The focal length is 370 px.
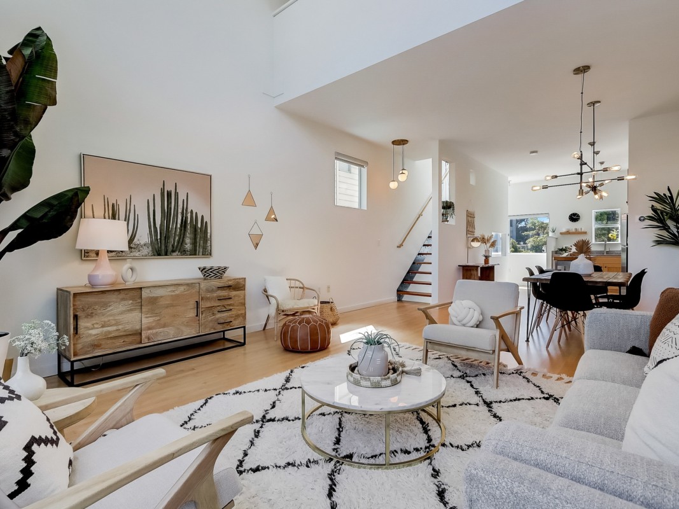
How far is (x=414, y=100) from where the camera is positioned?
4.93 m

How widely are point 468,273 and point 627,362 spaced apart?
5.54 m

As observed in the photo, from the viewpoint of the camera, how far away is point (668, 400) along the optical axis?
3.39 feet

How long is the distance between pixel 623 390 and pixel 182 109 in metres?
4.56

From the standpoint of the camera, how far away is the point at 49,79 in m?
2.62

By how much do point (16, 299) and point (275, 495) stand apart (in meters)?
2.90

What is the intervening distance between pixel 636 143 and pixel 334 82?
15.4ft

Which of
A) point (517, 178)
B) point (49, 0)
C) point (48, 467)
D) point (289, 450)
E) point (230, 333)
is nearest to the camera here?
point (48, 467)

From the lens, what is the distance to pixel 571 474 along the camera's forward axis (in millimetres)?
880

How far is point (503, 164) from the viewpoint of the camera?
29.0 feet

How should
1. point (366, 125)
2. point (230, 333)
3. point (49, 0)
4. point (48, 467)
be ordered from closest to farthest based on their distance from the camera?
point (48, 467) → point (49, 0) → point (230, 333) → point (366, 125)

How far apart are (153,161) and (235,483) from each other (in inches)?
142

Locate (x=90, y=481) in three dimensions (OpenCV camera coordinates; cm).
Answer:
(-62, 56, 93)

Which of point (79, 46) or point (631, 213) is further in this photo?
point (631, 213)

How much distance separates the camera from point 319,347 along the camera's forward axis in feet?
13.4

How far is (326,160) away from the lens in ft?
19.7

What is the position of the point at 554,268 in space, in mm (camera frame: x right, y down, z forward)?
(5322, 353, 9219)

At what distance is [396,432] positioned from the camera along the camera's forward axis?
2.24 m

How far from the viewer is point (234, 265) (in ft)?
15.5

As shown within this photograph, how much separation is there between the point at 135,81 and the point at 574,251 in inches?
397

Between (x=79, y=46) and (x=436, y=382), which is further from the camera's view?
(x=79, y=46)

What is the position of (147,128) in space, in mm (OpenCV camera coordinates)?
(-2016, -1319, 3929)
